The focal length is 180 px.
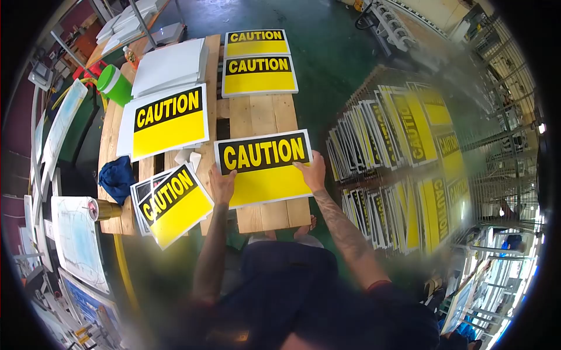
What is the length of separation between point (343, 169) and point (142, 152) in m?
1.228

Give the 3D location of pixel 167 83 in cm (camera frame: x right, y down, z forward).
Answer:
(-46.2, -40.1, 59.2)

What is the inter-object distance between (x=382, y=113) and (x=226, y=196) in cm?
76.3

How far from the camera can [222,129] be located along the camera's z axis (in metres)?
0.758

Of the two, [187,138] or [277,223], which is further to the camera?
[277,223]

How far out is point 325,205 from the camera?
0.522m

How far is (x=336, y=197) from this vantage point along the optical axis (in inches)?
56.43

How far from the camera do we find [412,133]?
1.907 feet

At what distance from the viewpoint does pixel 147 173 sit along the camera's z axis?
68.1cm

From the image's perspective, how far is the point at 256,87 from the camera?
2.397ft

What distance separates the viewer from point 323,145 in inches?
70.12

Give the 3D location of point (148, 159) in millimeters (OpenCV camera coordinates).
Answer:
(-593, -79, 689)

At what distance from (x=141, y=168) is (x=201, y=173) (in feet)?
1.088

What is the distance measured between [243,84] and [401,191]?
87.2cm

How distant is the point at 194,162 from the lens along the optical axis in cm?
71.0

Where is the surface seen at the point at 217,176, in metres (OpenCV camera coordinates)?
(-0.186, -0.001, 0.557)

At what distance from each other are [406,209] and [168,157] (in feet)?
3.586

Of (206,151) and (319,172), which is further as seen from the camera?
(206,151)

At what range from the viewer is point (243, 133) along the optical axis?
0.745 meters

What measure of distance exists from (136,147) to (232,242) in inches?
43.16
